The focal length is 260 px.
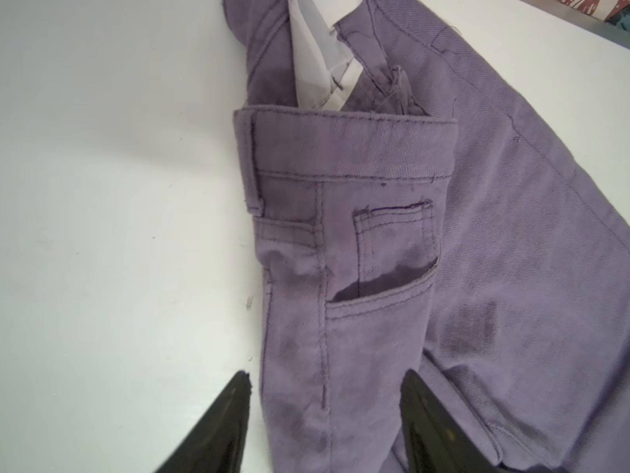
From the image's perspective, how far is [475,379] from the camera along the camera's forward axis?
0.738ft

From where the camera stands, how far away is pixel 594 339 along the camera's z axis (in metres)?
0.247

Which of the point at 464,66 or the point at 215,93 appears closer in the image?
the point at 215,93

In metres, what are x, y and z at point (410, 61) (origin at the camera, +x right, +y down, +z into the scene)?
(0.074, -0.127, 0.201)

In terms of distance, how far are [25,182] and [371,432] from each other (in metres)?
0.254

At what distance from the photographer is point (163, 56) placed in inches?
6.84

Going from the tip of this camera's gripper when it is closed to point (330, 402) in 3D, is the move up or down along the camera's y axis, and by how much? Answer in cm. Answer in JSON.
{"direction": "down", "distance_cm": 4.1}

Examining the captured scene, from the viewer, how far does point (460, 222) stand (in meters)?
0.215

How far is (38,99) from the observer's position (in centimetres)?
16.4

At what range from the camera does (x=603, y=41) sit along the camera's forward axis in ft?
0.760

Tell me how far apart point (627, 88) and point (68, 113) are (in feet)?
1.505

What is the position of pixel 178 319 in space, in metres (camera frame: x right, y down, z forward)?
(-0.092, 0.052, 0.184)

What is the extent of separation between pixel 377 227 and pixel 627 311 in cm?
30.4

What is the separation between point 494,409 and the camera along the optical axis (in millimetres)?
227

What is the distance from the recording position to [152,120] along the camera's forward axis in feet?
0.574

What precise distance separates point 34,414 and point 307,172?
8.70 inches

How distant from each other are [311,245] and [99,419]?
0.588 ft

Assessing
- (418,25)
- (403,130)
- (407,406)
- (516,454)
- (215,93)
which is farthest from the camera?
(516,454)

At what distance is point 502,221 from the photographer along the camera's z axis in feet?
0.729

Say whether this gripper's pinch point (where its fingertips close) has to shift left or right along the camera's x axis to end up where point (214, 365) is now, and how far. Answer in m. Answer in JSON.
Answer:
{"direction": "left", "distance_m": 0.073}

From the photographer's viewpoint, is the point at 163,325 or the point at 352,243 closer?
the point at 352,243

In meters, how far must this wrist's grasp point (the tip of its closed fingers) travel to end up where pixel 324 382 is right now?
0.063

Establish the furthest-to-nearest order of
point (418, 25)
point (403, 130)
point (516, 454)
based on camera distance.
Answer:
point (516, 454)
point (418, 25)
point (403, 130)

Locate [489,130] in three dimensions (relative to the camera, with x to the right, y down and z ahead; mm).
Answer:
(147, -83, 216)

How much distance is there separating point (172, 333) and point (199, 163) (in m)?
0.109

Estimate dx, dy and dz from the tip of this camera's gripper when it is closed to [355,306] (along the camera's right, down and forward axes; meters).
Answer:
(0.019, -0.013, 0.051)

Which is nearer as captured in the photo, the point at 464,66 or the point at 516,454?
the point at 464,66
